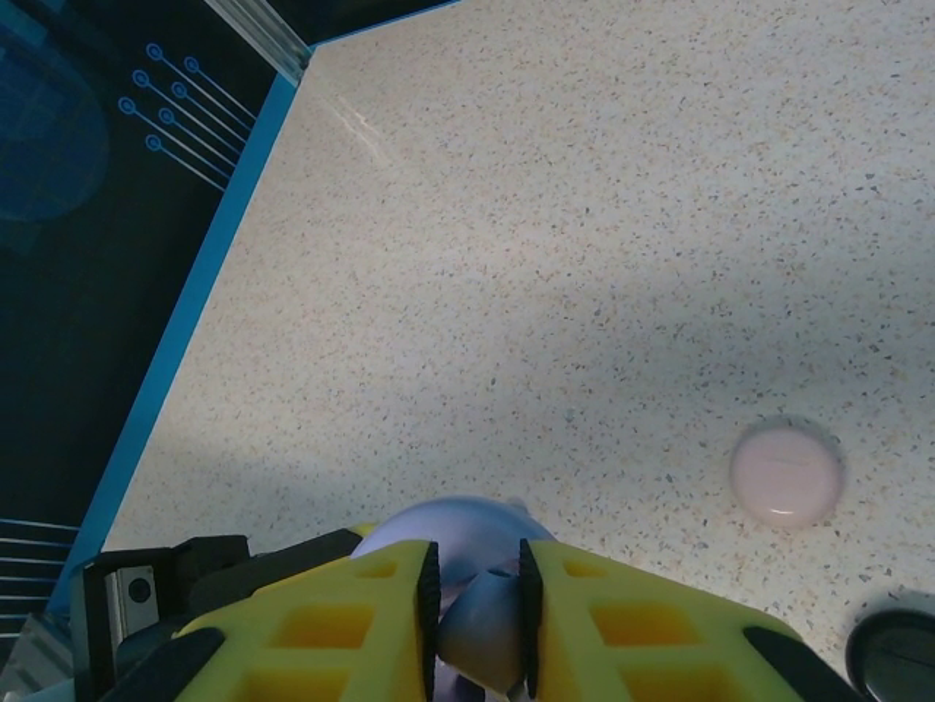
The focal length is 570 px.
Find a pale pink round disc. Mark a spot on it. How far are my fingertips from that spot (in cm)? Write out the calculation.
Where the fingertips would meet: pixel (478, 569), depth ~ 9.3 cm
Pale pink round disc: pixel (786, 478), depth ~ 27.4 cm
Ahead = object depth - fingertip depth = 27.4 - 9.3 = 18.1 cm
Right of the fingertips ~ 15.2 cm
Down from the fingertips ~ 2.4 cm
Total distance = sqrt(ahead**2 + right**2 + down**2) = sqrt(18.1**2 + 15.2**2 + 2.4**2) = 23.8 cm
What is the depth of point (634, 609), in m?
0.069
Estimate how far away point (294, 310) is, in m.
0.550
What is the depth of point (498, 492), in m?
0.370
